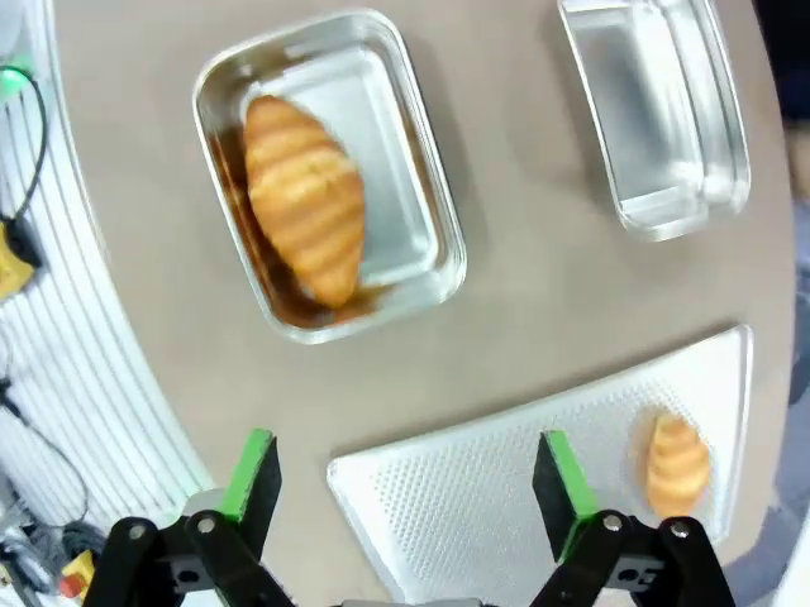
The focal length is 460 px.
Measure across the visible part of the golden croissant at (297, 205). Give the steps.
True size: about 7.0 cm
Edge pixels: (252, 208), (363, 201)
Apparent size = sqrt((363 - 252)^2 + (208 - 201)^2) = 111 px
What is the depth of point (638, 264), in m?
0.33
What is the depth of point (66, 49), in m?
0.25
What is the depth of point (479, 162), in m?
0.30
